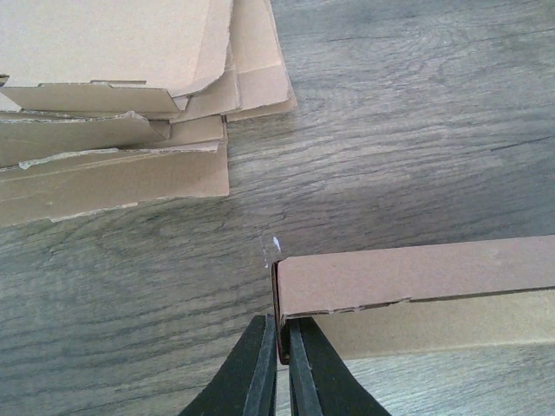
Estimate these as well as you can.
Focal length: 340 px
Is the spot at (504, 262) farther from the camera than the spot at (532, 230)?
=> No.
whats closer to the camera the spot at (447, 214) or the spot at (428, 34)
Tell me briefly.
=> The spot at (447, 214), it seems.
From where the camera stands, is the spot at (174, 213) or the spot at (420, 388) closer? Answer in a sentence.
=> The closer one is the spot at (420, 388).
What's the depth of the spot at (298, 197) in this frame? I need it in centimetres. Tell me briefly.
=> Maybe 25.8 cm.
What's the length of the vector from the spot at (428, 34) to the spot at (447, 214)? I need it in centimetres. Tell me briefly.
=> About 18.3 cm.
